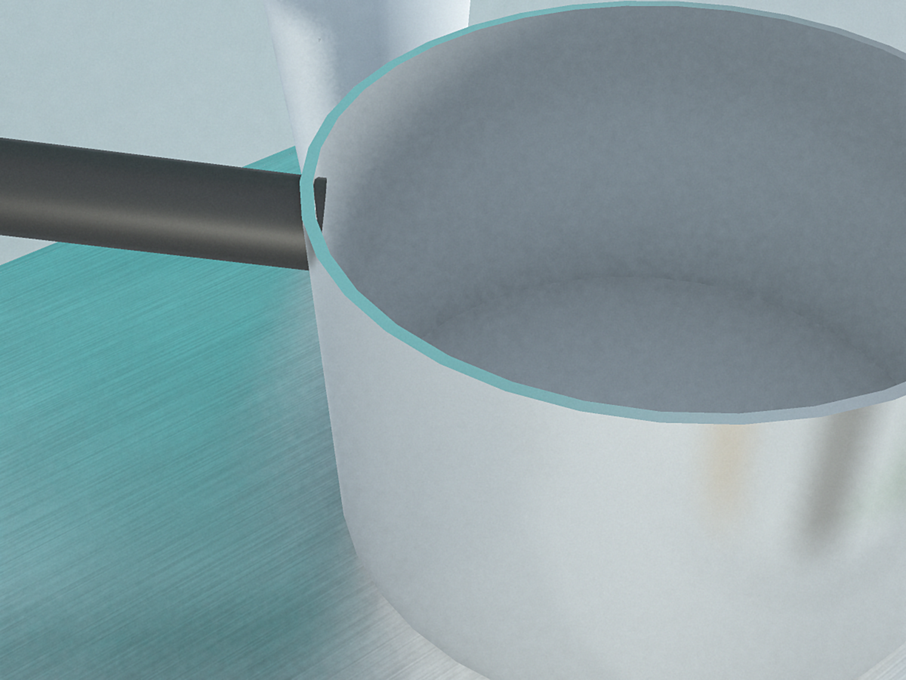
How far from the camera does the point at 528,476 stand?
275 mm

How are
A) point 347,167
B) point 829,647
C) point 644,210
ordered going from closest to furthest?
1. point 829,647
2. point 347,167
3. point 644,210

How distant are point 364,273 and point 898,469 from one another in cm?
15.6

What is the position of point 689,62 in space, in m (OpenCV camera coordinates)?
(0.066, -0.078, 0.391)

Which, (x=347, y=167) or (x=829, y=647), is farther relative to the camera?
(x=347, y=167)

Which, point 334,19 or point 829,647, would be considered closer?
point 829,647

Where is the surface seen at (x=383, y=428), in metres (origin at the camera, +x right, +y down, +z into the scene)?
(-0.015, 0.019, 0.299)

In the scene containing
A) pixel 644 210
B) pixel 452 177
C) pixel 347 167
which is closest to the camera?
pixel 347 167

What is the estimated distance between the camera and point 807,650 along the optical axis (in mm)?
307

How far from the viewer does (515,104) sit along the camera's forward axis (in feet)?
1.290

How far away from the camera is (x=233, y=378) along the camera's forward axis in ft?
1.350

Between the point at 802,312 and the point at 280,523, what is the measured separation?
0.170 metres

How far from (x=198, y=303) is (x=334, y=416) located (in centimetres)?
12.1

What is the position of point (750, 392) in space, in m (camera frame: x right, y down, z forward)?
(0.084, 0.015, 0.396)

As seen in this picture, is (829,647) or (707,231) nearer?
(829,647)

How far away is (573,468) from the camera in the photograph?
0.881ft

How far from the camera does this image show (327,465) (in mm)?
383

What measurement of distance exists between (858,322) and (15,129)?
2.614 metres

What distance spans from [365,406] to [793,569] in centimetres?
9.6

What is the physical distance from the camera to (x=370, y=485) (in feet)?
1.053

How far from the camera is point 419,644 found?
1.100 feet

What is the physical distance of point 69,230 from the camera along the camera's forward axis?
312 mm

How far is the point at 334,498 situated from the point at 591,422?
0.428ft
